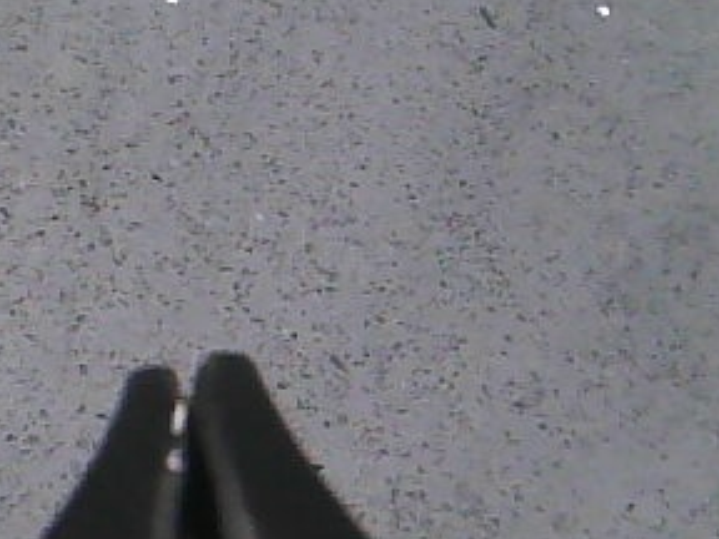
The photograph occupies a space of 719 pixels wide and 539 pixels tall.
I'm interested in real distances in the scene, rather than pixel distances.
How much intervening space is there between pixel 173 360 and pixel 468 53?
181 millimetres

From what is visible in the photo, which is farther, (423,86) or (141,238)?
(423,86)

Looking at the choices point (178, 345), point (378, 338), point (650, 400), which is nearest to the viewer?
point (178, 345)

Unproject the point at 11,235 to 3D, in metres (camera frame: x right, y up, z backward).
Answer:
(-0.099, 0.009, -0.344)

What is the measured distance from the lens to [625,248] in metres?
0.427

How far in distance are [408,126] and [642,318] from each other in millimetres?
96

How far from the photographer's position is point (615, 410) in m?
0.387

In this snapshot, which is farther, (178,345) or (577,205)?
(577,205)

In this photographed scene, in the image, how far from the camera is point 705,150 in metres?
0.470

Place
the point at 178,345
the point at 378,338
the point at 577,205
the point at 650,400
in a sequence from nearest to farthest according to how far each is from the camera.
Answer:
1. the point at 178,345
2. the point at 378,338
3. the point at 650,400
4. the point at 577,205

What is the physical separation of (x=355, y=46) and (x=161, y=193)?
107 millimetres

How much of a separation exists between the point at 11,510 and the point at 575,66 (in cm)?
27.5

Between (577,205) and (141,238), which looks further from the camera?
(577,205)

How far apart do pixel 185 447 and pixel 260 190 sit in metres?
0.293

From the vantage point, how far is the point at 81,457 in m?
0.315

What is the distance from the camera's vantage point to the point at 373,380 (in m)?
0.361

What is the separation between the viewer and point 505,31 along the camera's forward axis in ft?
1.549

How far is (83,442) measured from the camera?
318 mm

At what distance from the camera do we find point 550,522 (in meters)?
0.357

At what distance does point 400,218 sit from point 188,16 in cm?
10.3

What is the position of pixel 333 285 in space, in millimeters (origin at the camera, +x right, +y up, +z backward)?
(-8, -5, -375)

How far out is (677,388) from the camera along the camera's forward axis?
40.0 cm

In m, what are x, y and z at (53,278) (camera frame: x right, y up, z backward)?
(-0.086, -0.003, -0.341)
